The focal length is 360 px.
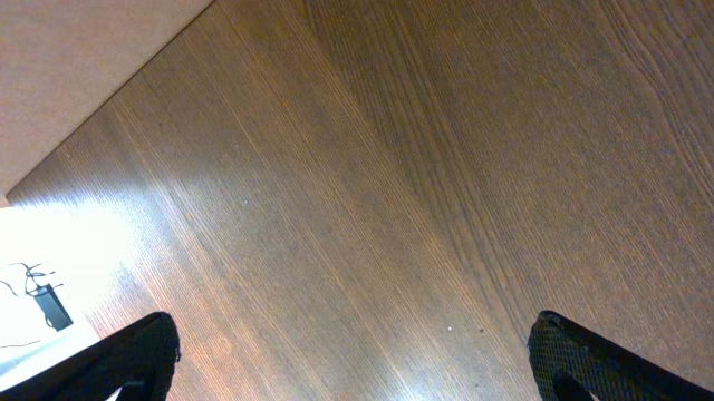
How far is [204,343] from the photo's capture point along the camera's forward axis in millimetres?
364

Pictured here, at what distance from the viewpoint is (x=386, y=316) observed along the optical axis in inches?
12.44

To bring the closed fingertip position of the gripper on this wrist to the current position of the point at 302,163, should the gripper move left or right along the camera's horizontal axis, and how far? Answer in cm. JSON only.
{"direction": "left", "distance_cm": 4.7}

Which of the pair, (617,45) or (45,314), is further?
(45,314)

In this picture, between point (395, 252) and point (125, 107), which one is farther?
point (125, 107)

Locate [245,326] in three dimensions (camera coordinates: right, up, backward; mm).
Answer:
(-109, -122, -350)

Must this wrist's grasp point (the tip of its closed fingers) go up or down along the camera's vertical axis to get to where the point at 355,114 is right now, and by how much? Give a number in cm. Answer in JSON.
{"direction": "up", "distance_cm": 10.4}

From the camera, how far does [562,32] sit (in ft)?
0.828

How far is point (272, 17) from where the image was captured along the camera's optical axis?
0.294 m

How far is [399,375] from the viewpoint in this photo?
0.322 meters

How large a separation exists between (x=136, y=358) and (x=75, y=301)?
417mm

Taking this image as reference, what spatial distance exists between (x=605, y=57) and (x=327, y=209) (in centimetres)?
23.4

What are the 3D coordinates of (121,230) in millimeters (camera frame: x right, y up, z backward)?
(-240, -29, -363)

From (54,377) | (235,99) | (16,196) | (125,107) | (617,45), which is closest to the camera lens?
(54,377)

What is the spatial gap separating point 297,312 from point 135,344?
0.875 ft

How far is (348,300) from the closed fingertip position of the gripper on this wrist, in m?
0.232

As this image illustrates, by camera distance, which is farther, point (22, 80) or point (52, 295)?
point (52, 295)

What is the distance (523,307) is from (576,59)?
191mm

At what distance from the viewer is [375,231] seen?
30.5 centimetres

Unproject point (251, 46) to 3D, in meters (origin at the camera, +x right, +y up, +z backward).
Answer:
(-0.090, 0.130, -0.302)

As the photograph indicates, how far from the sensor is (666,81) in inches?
9.62

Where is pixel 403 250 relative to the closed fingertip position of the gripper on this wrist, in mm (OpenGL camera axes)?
(38, -7, -208)

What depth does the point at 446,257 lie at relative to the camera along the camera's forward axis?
296mm

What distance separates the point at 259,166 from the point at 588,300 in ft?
0.948

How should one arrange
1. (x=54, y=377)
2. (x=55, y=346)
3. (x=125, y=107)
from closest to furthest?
1. (x=54, y=377)
2. (x=125, y=107)
3. (x=55, y=346)

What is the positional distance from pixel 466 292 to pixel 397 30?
0.215 m

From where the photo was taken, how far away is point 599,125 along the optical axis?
25.7 centimetres
